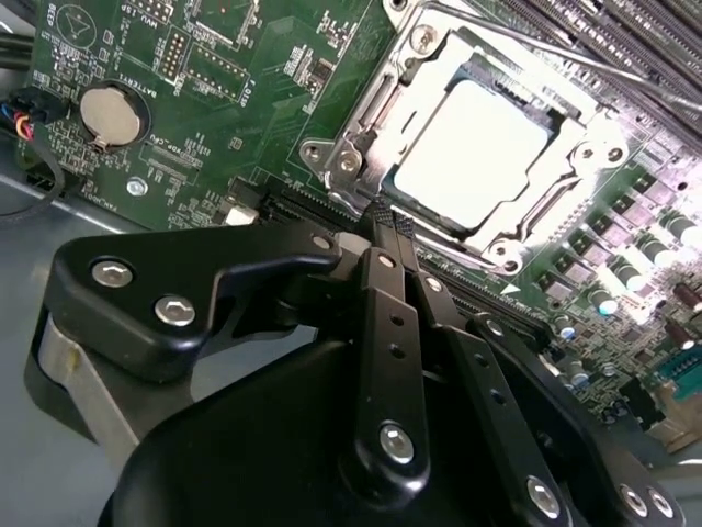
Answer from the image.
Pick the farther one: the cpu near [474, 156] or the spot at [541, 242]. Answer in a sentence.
I think the spot at [541, 242].
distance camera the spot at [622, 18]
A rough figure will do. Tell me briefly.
About 0.13 metres.
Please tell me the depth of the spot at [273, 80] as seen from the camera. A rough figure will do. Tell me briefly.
Estimated at 0.15 metres.
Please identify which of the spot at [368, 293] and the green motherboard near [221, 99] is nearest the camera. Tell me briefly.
the spot at [368, 293]
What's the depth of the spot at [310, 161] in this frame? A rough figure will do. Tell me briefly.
Close to 0.16 metres.
